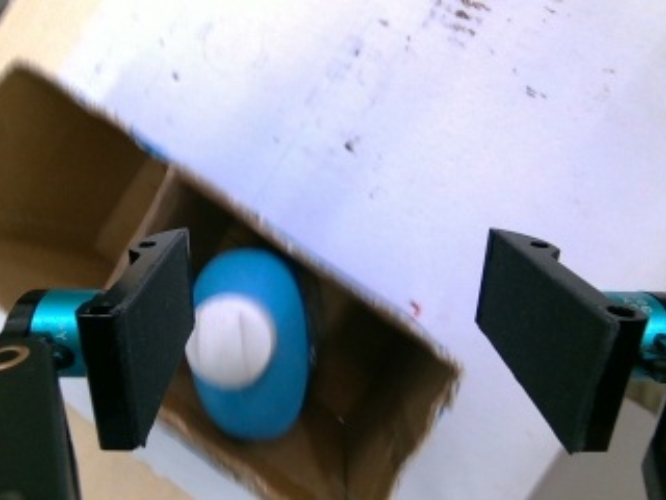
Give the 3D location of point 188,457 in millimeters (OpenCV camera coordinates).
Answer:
(-116, 166, 353)

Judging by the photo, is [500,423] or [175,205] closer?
[175,205]

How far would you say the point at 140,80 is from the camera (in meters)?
0.363

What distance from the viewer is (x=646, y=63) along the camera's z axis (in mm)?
355

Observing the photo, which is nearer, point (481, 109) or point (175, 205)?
point (175, 205)

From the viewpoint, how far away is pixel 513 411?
349mm

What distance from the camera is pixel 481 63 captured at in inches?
14.09

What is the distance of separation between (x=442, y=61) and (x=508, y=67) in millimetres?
50

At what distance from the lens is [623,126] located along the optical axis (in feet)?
1.162

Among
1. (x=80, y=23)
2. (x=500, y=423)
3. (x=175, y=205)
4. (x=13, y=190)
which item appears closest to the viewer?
(x=175, y=205)

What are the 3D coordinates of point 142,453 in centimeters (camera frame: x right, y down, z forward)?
(-15.5, 16.5, 35.5)

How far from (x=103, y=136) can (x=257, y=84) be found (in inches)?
5.06

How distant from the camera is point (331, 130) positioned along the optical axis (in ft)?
1.176

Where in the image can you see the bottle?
(259, 353)

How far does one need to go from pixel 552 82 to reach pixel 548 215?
10.2cm

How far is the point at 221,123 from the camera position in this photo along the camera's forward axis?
0.361 metres

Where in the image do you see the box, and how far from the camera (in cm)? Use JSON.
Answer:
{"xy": [32, 196], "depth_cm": 26.5}

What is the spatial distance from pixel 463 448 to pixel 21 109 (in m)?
0.365

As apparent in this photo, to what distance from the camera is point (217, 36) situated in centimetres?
36.3
